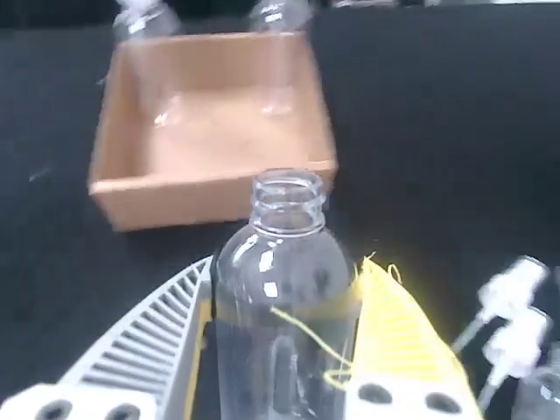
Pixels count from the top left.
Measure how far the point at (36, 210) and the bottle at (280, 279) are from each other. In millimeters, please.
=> 283 millimetres.
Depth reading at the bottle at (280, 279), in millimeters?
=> 109 millimetres.
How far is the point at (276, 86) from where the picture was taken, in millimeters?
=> 367 millimetres.
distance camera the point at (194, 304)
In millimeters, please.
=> 106 millimetres.
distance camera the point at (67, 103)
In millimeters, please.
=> 392 millimetres.
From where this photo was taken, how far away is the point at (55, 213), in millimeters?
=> 316 millimetres.
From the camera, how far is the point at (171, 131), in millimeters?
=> 364 millimetres.
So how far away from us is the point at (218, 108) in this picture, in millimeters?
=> 381 millimetres.
